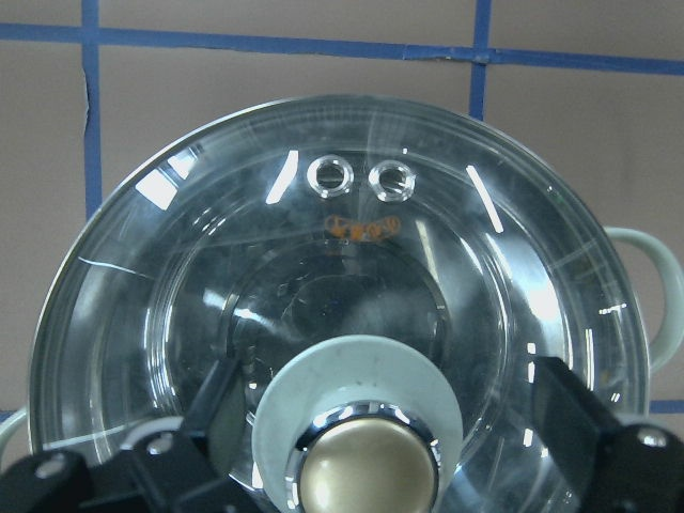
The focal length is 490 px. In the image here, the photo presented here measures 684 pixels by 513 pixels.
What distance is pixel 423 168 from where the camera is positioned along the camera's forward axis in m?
0.19

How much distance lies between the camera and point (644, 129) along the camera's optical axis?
339mm

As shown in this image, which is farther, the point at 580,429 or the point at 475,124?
the point at 475,124

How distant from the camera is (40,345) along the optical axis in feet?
0.56

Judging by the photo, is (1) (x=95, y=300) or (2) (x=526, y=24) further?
(2) (x=526, y=24)

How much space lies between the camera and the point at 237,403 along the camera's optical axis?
0.14 m

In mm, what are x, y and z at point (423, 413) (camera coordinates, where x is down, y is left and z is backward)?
(45, -22, -142)

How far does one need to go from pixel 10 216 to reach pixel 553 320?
30.4cm

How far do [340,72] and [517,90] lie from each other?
0.392ft

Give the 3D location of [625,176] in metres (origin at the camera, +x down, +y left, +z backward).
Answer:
(-0.054, -0.191, -0.338)

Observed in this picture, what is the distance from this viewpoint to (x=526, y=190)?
0.613ft

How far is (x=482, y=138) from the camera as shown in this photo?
18.2 cm

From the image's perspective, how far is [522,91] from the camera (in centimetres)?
33.0

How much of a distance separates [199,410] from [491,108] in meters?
0.28

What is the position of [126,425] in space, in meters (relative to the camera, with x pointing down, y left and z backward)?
(0.065, 0.084, -0.187)

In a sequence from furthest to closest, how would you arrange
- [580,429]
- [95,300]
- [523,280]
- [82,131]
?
[82,131] → [523,280] → [95,300] → [580,429]

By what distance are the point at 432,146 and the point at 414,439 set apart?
0.11m

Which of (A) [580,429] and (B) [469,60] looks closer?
(A) [580,429]

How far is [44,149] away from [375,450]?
275 mm

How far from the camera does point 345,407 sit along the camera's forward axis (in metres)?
0.13

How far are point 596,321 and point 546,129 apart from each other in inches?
7.12

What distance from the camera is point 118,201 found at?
0.18m

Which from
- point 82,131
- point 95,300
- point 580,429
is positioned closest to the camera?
point 580,429
